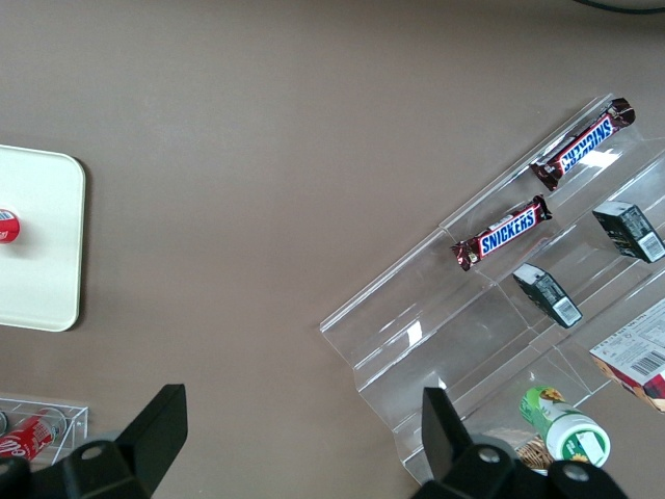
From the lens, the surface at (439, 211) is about fifty-nine centimetres away.
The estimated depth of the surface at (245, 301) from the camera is sixty-one centimetres.
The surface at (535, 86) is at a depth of fifty-seven centimetres.
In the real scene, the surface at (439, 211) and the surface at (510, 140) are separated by fourteen centimetres, point to point.
